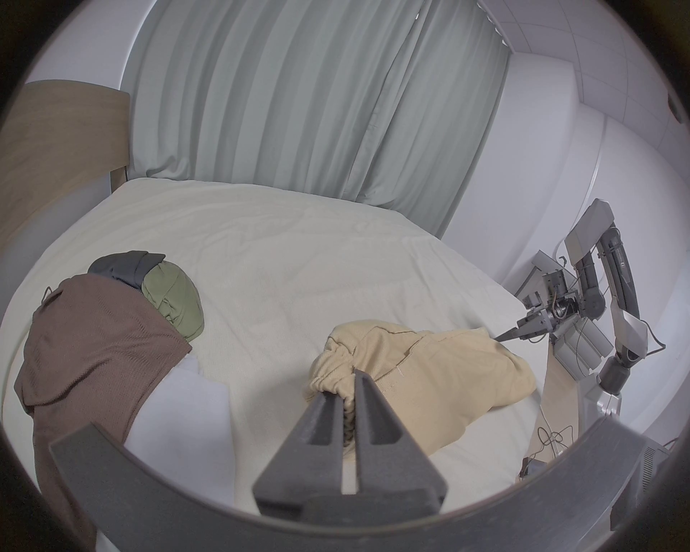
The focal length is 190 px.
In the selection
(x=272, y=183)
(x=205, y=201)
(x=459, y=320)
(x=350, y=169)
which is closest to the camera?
(x=459, y=320)

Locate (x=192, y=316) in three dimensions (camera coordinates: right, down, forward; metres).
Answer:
(-0.217, 0.057, 0.218)

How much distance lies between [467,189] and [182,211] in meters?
2.356

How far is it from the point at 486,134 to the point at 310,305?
242.6 centimetres

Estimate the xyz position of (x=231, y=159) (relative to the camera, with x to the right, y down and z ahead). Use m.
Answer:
(-0.629, -0.651, 0.828)

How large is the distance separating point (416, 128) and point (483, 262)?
1.490m

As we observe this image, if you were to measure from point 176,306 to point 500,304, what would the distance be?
98.5cm

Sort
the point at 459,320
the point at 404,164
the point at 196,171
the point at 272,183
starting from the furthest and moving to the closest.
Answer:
1. the point at 404,164
2. the point at 272,183
3. the point at 196,171
4. the point at 459,320

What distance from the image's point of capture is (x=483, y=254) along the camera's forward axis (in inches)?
67.56

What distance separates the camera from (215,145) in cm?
74.8

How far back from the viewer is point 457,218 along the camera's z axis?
6.057 ft

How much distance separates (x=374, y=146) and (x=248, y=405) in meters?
1.426

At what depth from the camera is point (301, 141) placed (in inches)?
37.54

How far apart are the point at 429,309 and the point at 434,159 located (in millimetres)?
1550

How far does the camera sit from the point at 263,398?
0.615 feet

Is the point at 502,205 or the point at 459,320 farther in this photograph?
the point at 502,205

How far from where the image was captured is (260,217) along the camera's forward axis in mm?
587

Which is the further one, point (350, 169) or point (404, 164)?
point (404, 164)

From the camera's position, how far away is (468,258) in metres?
1.821

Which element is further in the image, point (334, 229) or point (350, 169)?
point (350, 169)

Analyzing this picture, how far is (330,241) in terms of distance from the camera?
23.46 inches

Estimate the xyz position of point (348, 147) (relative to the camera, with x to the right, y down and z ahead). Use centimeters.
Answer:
(2.5, -87.5, 111.2)

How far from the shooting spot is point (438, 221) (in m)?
1.881
